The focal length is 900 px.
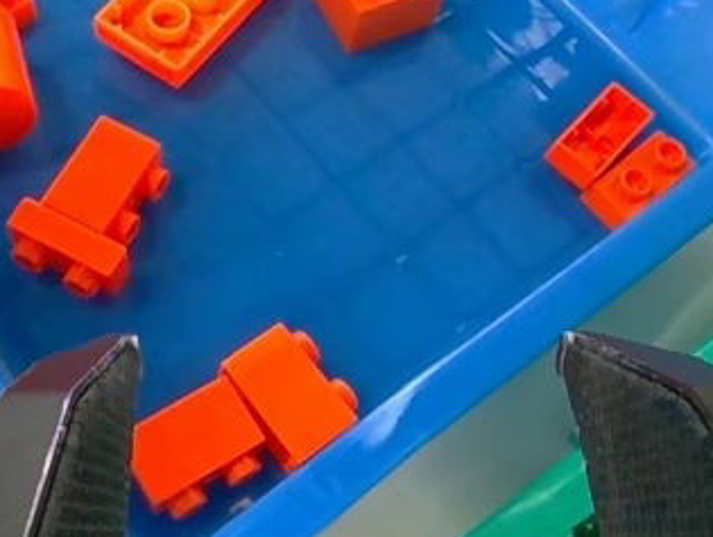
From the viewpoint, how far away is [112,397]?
0.278 ft

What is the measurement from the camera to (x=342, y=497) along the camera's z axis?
171mm

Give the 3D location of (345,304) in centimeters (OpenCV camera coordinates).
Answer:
(-0.3, 1.0, 24.0)

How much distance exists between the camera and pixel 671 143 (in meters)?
0.26

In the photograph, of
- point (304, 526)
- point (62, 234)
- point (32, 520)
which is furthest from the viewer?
point (62, 234)

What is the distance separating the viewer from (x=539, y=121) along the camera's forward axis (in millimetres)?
277

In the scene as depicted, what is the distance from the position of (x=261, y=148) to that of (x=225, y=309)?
0.05 m

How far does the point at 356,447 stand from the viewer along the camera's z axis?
0.570 feet

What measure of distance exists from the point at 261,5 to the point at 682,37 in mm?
122

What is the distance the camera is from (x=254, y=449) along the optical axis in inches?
7.96

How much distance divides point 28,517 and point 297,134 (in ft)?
0.68

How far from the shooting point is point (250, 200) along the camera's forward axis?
24.8 cm

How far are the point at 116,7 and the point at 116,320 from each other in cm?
9.4

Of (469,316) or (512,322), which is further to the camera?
(469,316)

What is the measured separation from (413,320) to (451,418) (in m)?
0.06

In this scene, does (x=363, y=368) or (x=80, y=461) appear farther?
(x=363, y=368)

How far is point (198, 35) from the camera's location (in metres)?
0.26

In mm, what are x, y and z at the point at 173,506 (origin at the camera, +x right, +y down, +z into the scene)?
(-41, 54, 196)

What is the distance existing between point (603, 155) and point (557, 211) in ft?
0.07

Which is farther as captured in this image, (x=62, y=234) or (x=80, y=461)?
(x=62, y=234)

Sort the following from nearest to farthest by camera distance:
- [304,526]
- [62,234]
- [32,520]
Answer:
1. [32,520]
2. [304,526]
3. [62,234]

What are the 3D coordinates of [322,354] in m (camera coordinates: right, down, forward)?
(-0.009, 0.022, 0.232)

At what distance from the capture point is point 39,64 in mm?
251
